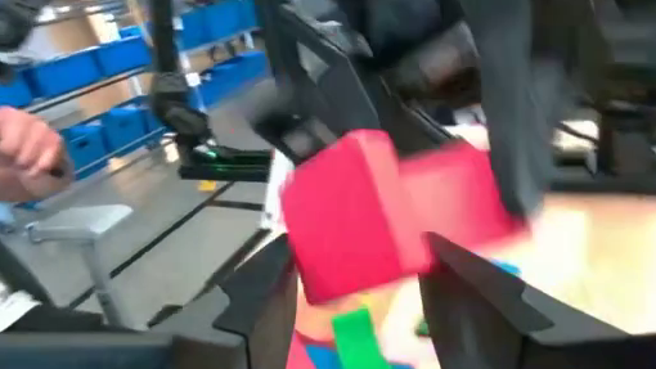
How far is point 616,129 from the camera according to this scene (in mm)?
397

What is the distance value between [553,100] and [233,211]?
2461 mm

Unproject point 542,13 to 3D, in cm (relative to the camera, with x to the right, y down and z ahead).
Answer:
(6.8, -5.4, 13.2)

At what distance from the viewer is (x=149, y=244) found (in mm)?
2347

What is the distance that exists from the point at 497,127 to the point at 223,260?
2.053 metres

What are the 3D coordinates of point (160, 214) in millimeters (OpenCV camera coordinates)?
(-1080, 189, 2666)

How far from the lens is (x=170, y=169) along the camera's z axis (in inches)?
132.84

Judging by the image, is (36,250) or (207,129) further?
(36,250)

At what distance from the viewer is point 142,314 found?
5.948ft

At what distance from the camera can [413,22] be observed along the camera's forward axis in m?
0.165

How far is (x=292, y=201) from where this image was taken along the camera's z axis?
9.9 centimetres

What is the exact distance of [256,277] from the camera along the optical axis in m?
0.079

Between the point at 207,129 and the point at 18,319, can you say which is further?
the point at 18,319

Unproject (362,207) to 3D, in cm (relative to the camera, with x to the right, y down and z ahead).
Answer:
(0.7, 0.5, 9.1)

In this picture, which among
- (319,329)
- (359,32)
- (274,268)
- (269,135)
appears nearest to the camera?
(274,268)

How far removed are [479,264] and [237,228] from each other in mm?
2306

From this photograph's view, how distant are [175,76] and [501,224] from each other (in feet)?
2.232

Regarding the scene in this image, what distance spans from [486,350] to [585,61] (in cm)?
11.6

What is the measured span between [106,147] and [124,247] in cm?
131.9

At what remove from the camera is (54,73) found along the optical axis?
305.8cm

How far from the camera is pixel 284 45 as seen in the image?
1.657 feet

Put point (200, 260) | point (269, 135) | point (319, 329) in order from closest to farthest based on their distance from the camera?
point (269, 135), point (319, 329), point (200, 260)

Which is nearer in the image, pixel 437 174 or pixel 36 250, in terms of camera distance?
pixel 437 174
